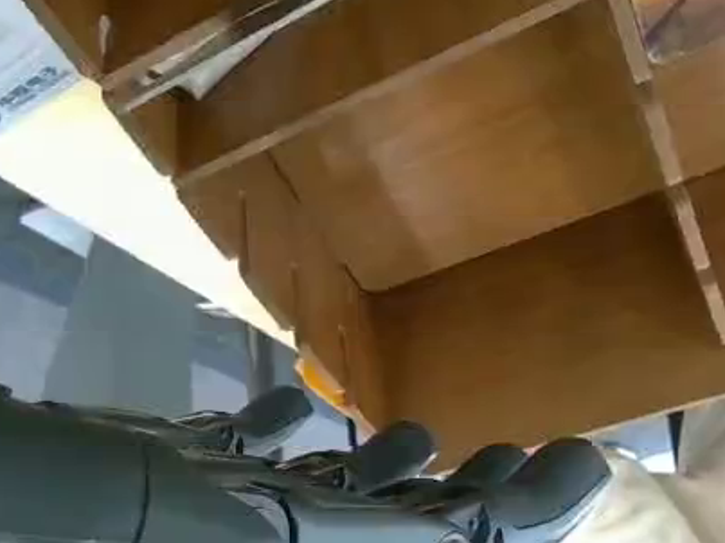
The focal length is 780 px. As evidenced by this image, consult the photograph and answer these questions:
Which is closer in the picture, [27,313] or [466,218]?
[466,218]

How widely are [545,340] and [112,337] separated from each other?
3.996 feet

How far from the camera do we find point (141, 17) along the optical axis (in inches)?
6.44

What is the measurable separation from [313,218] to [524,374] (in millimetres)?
78

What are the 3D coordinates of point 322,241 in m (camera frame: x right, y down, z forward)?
(-0.012, -0.009, 0.242)

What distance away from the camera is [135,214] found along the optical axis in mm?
338

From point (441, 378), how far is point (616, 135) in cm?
8.6

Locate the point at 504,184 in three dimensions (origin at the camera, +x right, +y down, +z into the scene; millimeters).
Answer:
(42, -26, 228)

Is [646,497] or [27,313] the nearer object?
[646,497]

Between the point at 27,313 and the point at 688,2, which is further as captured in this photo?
the point at 27,313

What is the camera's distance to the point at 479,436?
22.2 cm

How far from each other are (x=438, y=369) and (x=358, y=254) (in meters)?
0.04

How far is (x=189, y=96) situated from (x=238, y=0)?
0.127 ft

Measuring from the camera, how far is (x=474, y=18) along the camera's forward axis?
15.3 cm

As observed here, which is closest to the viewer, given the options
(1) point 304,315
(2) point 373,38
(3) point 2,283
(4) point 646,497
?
(2) point 373,38

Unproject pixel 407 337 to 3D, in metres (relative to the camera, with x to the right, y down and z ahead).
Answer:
(0.014, 0.021, 0.246)

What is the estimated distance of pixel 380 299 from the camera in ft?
0.84

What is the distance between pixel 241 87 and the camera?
177mm

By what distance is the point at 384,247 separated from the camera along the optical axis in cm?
24.5

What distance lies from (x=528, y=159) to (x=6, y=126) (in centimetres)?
16.2

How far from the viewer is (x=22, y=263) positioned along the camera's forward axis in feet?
5.89

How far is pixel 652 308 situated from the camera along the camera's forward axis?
215 mm

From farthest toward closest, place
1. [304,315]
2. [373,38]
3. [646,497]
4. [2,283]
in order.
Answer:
[2,283]
[646,497]
[304,315]
[373,38]
